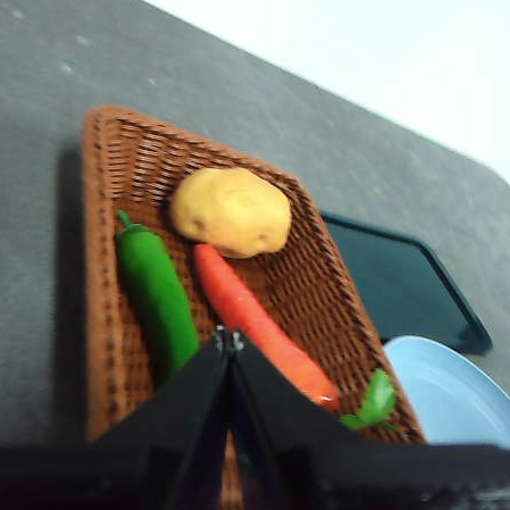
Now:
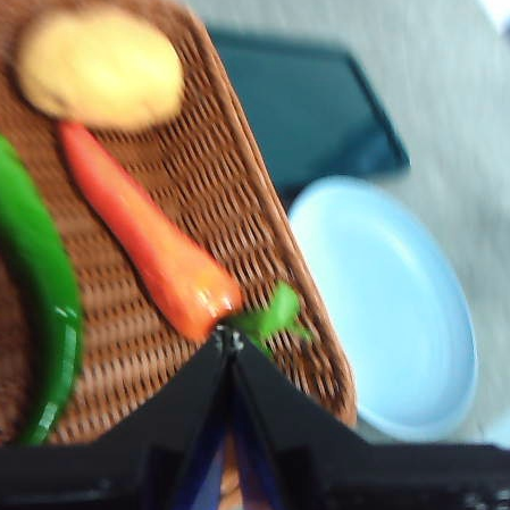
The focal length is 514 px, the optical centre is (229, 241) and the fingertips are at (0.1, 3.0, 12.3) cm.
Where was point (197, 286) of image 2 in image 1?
[299, 379]
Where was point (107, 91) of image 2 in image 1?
[236, 219]
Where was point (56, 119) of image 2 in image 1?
[193, 241]
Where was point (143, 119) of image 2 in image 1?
[259, 250]
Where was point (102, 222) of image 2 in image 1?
[219, 320]
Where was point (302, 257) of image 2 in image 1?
[392, 370]
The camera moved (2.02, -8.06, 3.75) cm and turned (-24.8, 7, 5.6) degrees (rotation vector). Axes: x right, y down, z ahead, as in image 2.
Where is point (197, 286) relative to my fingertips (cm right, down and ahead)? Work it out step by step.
Same point in image 1: (299, 379)
Lens distortion: small
Without the rotation = (299, 379) rotated by (24.8, -7, -5.6) degrees = (236, 148)
Shift in y = 148 - 286 = -138 px
Pixels from centre = 148 - 241 = -93 px
Depth = (focal length × move down - pixels from centre × move ahead) / shift = (514 × (-8.06) - (-93) × 3.75) / (-138) = (-4142.84 - (-348.75)) / (-138) = -3794.09 / (-138) = 27.5 cm
Right of the camera = (x - centre x) × depth / focal length = (197 - 229) × 27.5 / 514 = -1.7 cm
Down from the camera = (y - centre y) × depth / focal length = (286 - 241) × 27.5 / 514 = 2.4 cm
From the fingertips = (right, down, depth) - fingertips = (-1.7, 2.4, 27.5) - (0.1, 3.0, 12.3) = (-1.8, -0.6, 15.2) cm
Between the fingers? no
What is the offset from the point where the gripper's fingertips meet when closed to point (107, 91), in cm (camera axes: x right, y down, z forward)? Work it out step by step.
Same point in image 1: (236, 219)
Lens distortion: small
Without the rotation = (236, 219) rotated by (24.8, -7, -5.6) degrees = (154, -22)
Shift in y = -22 - 91 = -113 px
Pixels from centre = -22 - 241 = -263 px
Depth = (focal length × move down - pixels from centre × move ahead) / shift = (514 × (-8.06) - (-263) × 3.75) / (-113) = (-4142.84 - (-986.25)) / (-113) = -3156.59 / (-113) = 27.9 cm
Right of the camera = (x - centre x) × depth / focal length = (107 - 229) × 27.9 / 514 = -6.6 cm
Down from the camera = (y - centre y) × depth / focal length = (91 - 241) × 27.9 / 514 = -8.1 cm
From the fingertips = (right, down, depth) - fingertips = (-6.6, -8.1, 27.9) - (0.1, 3.0, 12.3) = (-6.7, -11.1, 15.6) cm
Between the fingers? no
